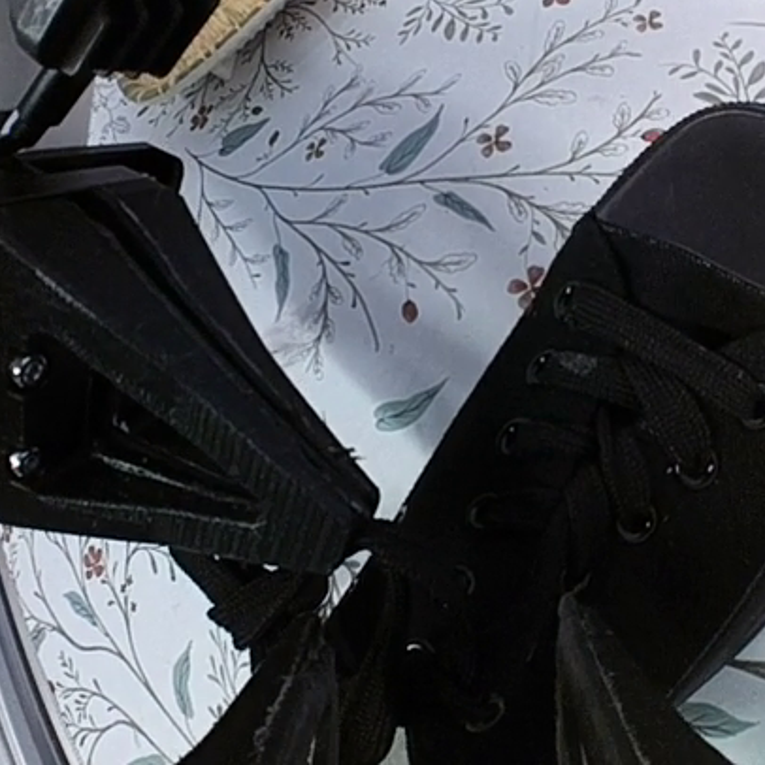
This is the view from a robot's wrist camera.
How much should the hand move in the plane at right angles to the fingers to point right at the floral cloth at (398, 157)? left by 1.5cm; up by 3.7cm
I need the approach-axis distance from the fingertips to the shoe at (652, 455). 3.2cm
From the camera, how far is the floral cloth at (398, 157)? 24.4cm
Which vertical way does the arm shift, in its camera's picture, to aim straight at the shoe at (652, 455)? up
